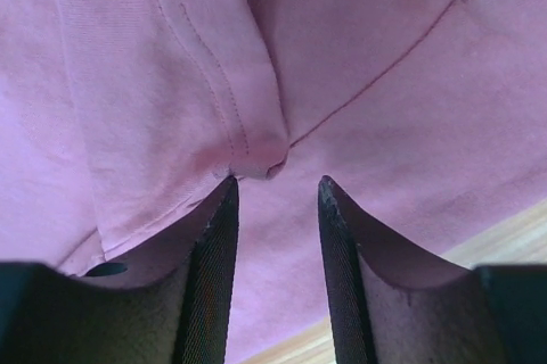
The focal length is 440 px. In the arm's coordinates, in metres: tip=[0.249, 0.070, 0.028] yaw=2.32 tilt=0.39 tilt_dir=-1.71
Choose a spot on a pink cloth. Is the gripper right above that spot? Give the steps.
Pink cloth: pixel (445, 18)
Spot straight below the gripper: (288, 169)
Offset right in the picture: about 0.044 m
Offset up in the picture: about 0.059 m
Picture right, in the arm's axes = (cos(yaw), sin(yaw)) = (cos(2.32), sin(2.32)) = (-0.681, 0.732)
Picture up, in the arm's axes = (-sin(yaw), cos(yaw)) = (-0.732, -0.681)
Move = offset right * picture right + offset up * picture up = 0.044 * (-0.681, 0.732) + 0.059 * (-0.732, -0.681) = (-0.073, -0.008) m
Target = tip + move = (0.249, 0.070) + (-0.073, -0.008) = (0.176, 0.062) m
Distance to move = sqrt((-0.073)^2 + (-0.008)^2) = 0.073 m
Lined up (within 0.02 m)? 0.073 >= 0.02, so no
